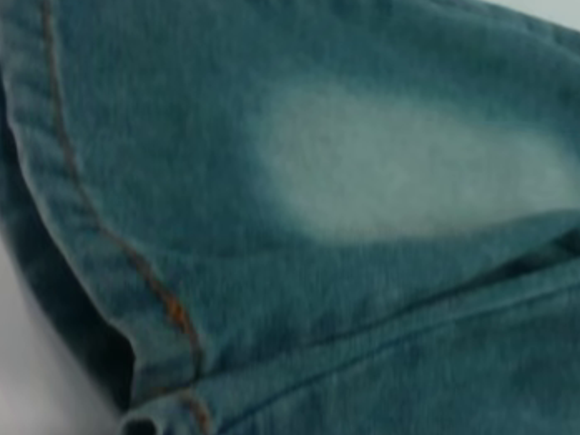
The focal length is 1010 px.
| distance camera to pixel x=296, y=218 (centimeters) | 30 |
| pixel x=393, y=218 depth estimate (centimeters) | 33 |
| pixel x=324, y=386 depth estimate (centimeters) | 24 |
| depth reading for pixel x=484, y=269 (centimeters) | 29 |
| camera-to-pixel x=426, y=228 distance (centimeters) | 34 |
